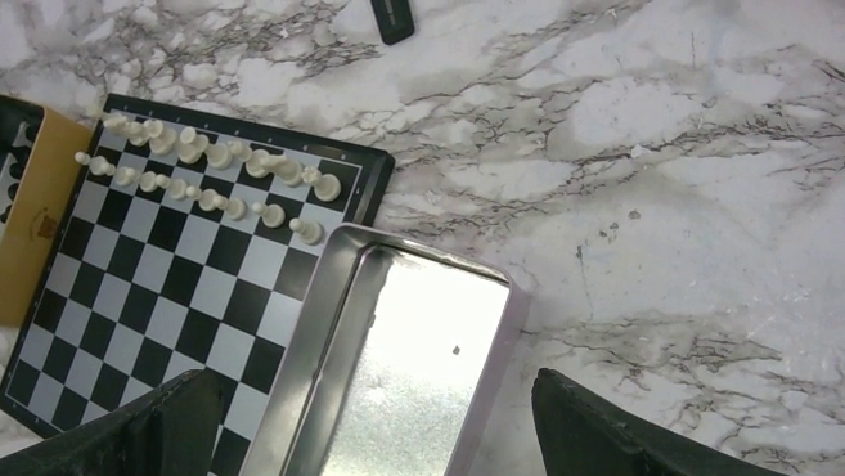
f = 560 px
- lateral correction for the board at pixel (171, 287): left
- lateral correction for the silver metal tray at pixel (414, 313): right
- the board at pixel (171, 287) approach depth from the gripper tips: 19.4 cm
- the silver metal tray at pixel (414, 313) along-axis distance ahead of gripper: 14.0 cm
